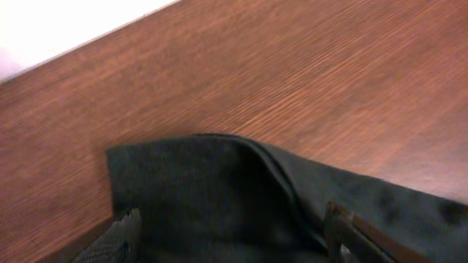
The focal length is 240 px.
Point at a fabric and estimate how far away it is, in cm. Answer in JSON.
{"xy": [231, 196], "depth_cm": 12.4}
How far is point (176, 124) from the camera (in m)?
0.133
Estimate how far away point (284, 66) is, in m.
0.148
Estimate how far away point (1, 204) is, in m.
0.115
